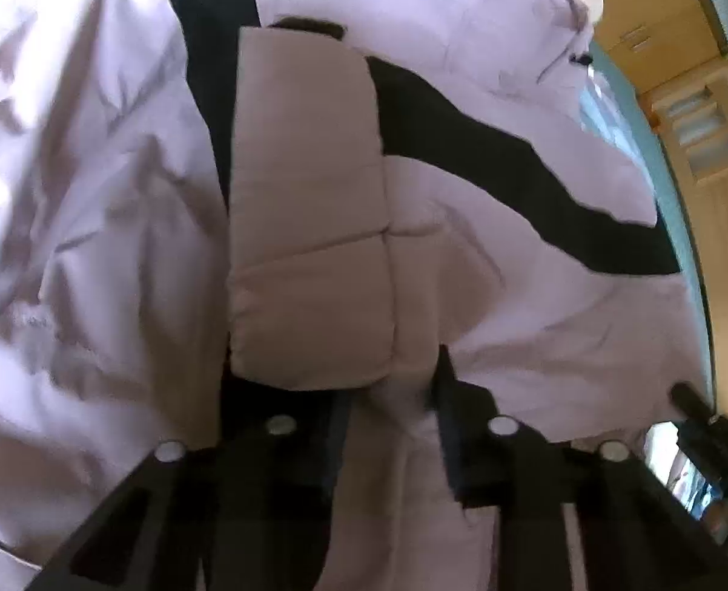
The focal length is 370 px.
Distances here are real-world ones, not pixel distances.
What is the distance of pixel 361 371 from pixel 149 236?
73 millimetres

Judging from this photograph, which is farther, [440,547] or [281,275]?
[440,547]

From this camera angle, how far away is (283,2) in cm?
13.4

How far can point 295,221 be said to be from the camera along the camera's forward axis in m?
0.10

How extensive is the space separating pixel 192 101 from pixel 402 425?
0.462 ft

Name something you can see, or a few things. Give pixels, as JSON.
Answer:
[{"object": "large pale pink padded jacket", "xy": [57, 192]}]

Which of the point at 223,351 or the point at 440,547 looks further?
the point at 440,547

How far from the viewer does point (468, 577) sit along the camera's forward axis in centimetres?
12.4

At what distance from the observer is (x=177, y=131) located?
0.11 metres

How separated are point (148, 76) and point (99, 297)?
8.1 cm

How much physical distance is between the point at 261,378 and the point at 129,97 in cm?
10.3

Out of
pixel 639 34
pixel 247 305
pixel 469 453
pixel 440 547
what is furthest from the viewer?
pixel 639 34

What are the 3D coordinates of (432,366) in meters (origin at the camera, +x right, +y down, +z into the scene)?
(0.020, 0.022, 0.110)

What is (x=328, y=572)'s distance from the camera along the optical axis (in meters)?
0.10

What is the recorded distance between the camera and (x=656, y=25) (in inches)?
27.07

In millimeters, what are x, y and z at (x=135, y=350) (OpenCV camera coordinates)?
(-60, 16, 83)

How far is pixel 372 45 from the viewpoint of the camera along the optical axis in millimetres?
166

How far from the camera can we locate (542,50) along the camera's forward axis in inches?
9.64
